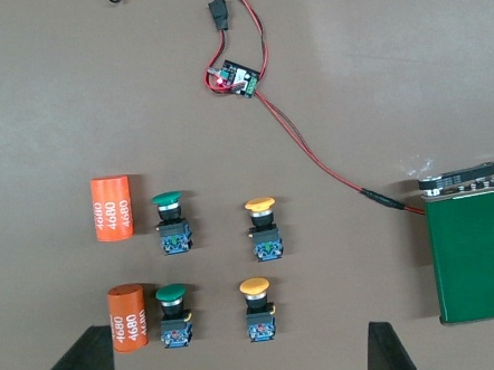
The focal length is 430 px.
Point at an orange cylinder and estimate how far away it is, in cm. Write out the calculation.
Location: (126, 304)
Edge pixels: (124, 284), (131, 351)
Span in pixels = √((131 − 124)² + (351 − 284)²) = 67 px
Actual span ≈ 8.6 cm
Distance = focal length × actual span ÷ span in pixels = 430 × 8.6 ÷ 67 = 55.2 cm
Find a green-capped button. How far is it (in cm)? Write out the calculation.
Location: (171, 293)
Edge pixels: (157, 292), (184, 292)
Span in pixels = 184 − 157 = 27 px
Actual span ≈ 3.8 cm
Distance = focal length × actual span ÷ span in pixels = 430 × 3.8 ÷ 27 = 60.5 cm
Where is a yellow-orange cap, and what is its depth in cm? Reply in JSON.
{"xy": [258, 205], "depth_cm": 55.1}
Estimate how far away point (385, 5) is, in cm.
54.5
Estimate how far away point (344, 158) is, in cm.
56.7
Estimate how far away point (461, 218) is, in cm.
49.8
